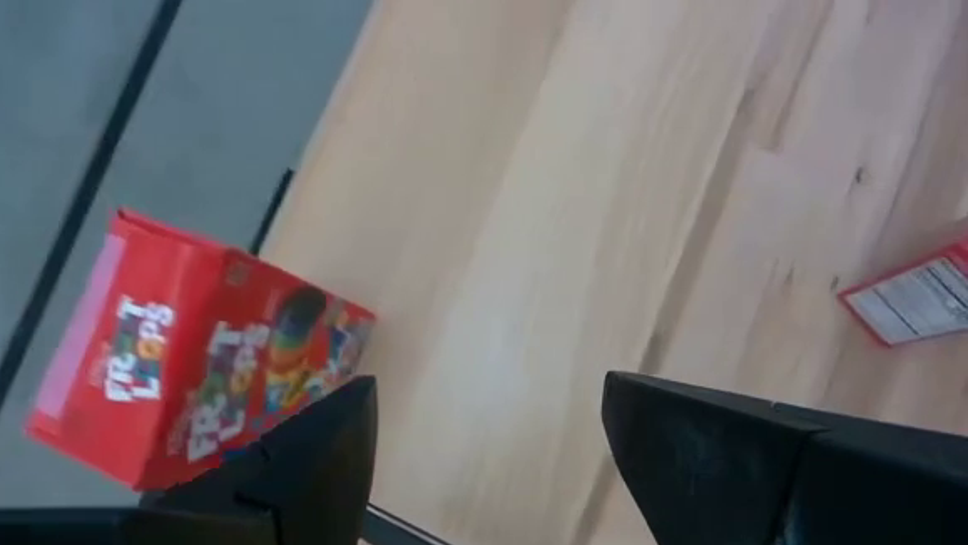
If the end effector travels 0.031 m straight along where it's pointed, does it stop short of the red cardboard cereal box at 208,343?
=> Yes.
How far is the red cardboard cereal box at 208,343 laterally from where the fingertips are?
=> It comes to 0.077 m left.
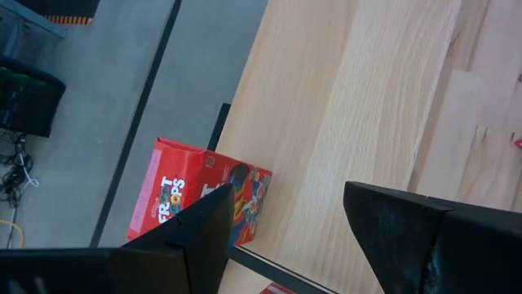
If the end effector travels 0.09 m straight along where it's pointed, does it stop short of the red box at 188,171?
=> No.
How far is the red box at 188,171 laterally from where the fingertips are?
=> It comes to 0.057 m left.
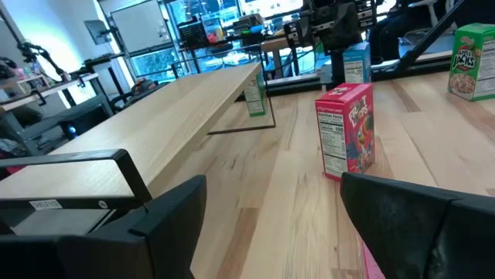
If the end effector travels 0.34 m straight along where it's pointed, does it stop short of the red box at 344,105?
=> No.
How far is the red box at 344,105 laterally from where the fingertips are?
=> It comes to 0.100 m right.
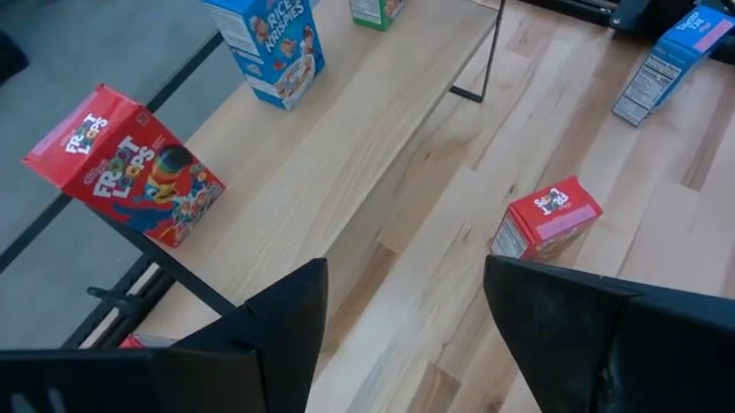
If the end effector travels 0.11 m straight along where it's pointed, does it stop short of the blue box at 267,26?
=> Yes.
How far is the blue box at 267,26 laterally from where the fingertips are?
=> It comes to 0.097 m left.
